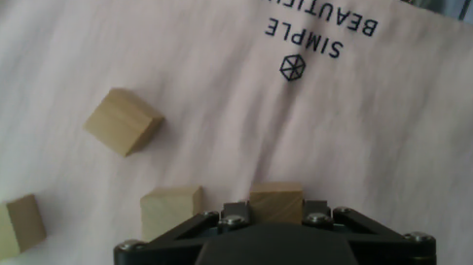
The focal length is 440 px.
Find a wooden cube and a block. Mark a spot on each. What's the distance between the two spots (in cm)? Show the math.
Wooden cube: at (170, 205), depth ≈ 25.7 cm
Block: at (123, 122), depth ≈ 25.8 cm
Gap in the image plane ≈ 5.6 cm
Depth gap = 25.8 - 25.7 = 0.1 cm
Straight-line distance = √(gap in the image plane² + depth gap²) = √(5.6² + 0.1²) = 5.6 cm
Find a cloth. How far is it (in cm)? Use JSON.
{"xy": [426, 130], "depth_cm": 28.8}
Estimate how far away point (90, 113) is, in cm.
28.6
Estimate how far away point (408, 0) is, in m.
0.285
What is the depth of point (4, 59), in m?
0.285
